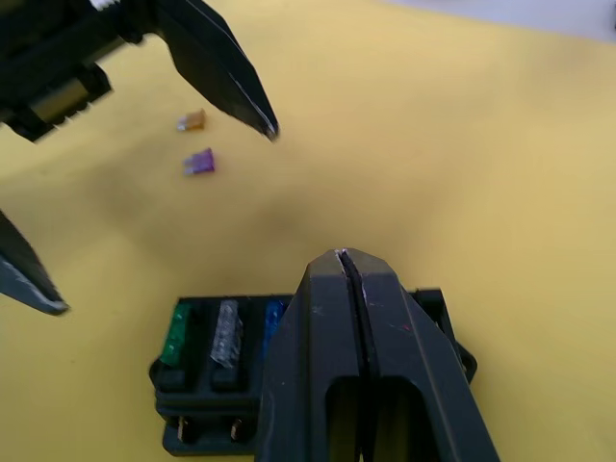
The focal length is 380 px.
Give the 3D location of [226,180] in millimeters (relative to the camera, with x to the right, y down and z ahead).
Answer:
(-47, -27, 212)

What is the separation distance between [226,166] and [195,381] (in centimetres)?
13.6

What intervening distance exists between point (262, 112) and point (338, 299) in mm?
72

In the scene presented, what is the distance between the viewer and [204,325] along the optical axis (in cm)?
12.6

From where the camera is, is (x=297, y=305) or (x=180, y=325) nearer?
(x=297, y=305)

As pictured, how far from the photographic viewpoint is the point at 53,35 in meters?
0.126

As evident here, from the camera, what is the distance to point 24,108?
0.132 m

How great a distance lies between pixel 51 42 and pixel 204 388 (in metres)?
0.123

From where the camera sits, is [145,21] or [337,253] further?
[145,21]

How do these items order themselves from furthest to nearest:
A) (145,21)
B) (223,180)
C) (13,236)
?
(223,180) → (145,21) → (13,236)

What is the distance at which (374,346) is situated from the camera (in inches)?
2.41

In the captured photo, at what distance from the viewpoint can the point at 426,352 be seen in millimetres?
61

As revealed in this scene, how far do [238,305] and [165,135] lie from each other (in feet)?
0.535

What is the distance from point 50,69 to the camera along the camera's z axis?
0.130 metres

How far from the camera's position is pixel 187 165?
0.221 meters

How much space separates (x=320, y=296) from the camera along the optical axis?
0.224 feet

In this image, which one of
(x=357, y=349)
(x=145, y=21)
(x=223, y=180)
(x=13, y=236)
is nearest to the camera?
(x=357, y=349)

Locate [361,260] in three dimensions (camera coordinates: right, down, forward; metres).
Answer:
(0.012, 0.007, 0.087)

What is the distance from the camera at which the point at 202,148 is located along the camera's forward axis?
23.3 centimetres

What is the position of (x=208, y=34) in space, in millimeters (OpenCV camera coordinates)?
(-33, -63, 122)

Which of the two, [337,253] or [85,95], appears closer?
[337,253]

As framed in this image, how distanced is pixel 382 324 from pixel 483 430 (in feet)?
0.068

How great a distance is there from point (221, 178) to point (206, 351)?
117 millimetres
